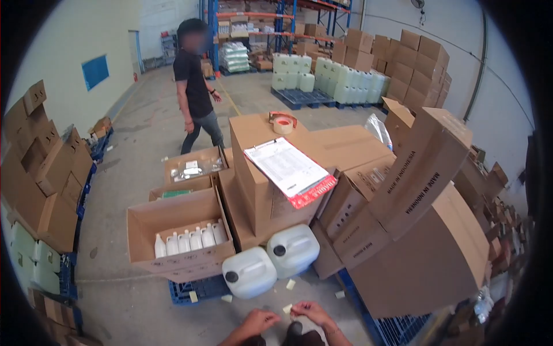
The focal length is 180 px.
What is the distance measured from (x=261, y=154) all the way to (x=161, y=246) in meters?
0.885

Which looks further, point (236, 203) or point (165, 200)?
point (236, 203)

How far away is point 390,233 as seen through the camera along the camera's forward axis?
0.579 m

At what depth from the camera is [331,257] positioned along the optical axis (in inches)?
49.52

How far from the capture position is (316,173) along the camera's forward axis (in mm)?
682

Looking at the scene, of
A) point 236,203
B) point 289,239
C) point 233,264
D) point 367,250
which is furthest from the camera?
point 236,203

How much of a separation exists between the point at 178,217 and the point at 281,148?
0.782 m

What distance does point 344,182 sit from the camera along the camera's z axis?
837 mm

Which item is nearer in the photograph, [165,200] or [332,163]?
[332,163]

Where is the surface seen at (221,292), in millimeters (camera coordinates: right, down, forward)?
(-377, 913, 1144)

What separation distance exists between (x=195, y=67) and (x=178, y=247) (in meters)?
1.359

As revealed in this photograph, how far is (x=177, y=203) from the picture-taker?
945 mm

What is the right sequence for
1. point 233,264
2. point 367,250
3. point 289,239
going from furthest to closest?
point 289,239 > point 233,264 > point 367,250

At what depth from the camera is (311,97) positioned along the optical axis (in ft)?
12.986

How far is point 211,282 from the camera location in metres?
1.168

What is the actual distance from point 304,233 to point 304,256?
149 millimetres

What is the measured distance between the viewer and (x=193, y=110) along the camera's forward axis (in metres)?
1.332

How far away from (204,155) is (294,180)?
1.226 metres

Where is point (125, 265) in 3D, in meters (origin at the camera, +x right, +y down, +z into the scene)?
(-1.614, 1.001, 1.298)

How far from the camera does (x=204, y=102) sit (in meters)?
1.329

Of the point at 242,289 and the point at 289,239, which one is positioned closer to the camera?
the point at 242,289

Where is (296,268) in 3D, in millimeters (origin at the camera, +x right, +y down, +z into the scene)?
(163, 550, 961)

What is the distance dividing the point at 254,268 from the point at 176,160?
1324 mm
